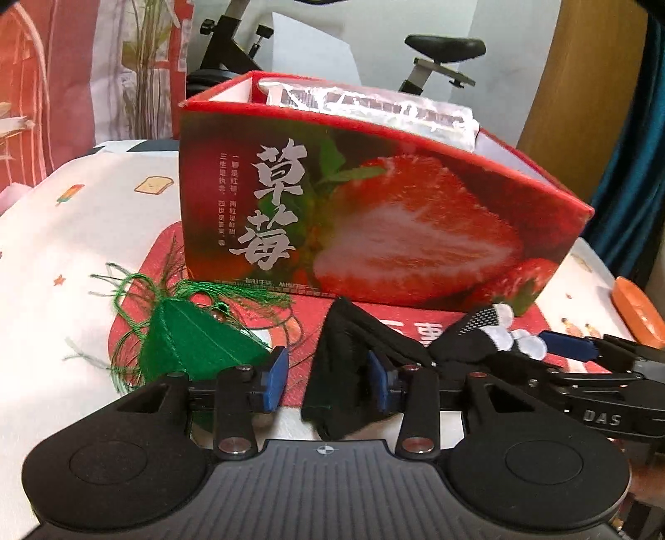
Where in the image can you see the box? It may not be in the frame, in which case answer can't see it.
(374,208)
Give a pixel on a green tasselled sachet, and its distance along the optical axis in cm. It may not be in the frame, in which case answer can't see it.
(187,337), 12.0 centimeters
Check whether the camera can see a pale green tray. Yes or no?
no
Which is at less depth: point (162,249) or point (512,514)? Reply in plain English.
Point (512,514) is closest.
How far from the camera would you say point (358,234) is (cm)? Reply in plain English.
Maybe 19.1 centimeters.
